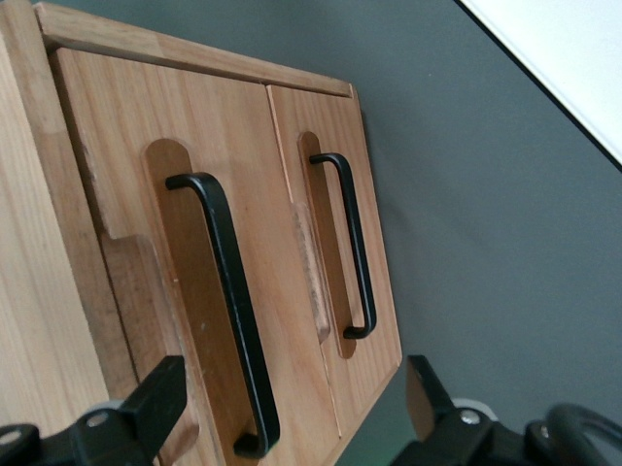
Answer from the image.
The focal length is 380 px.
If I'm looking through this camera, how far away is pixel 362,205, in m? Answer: 0.406 meters
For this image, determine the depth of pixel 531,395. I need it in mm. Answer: 401 millimeters
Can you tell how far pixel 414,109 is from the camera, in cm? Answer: 39.8 centimeters
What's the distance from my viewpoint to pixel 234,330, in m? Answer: 0.202 meters
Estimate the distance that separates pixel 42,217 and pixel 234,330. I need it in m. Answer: 0.104 meters
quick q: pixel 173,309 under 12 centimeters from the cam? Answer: no
